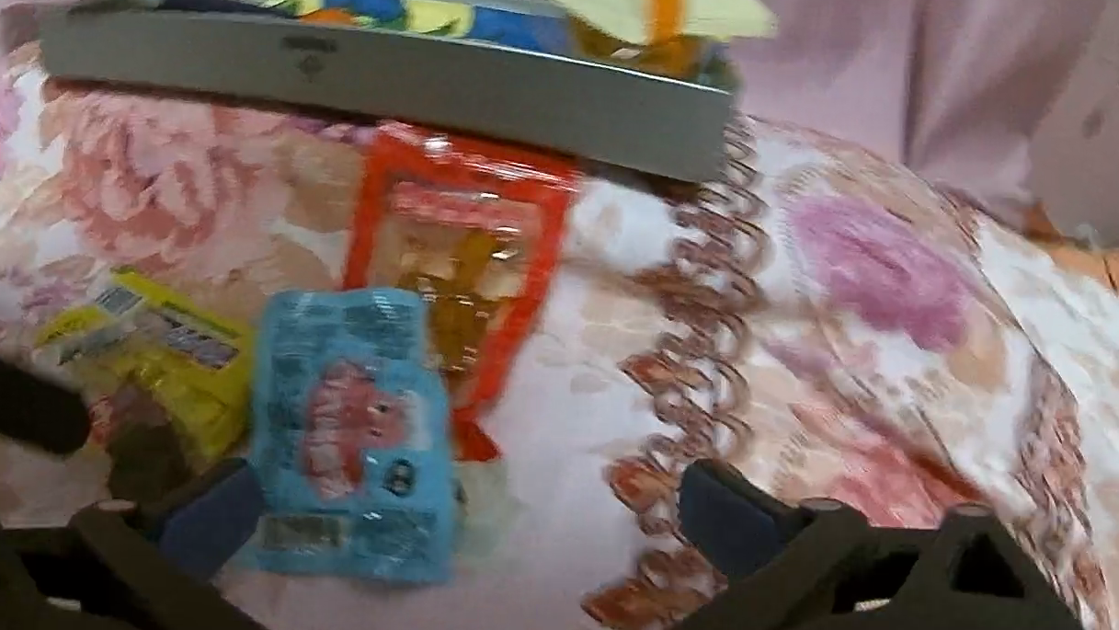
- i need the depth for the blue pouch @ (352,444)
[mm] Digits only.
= 193
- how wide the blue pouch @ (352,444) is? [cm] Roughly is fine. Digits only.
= 6
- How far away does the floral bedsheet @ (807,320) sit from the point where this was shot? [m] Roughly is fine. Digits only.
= 0.24
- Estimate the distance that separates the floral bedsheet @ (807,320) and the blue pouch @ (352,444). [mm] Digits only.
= 175
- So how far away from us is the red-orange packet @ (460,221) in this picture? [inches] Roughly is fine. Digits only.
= 10
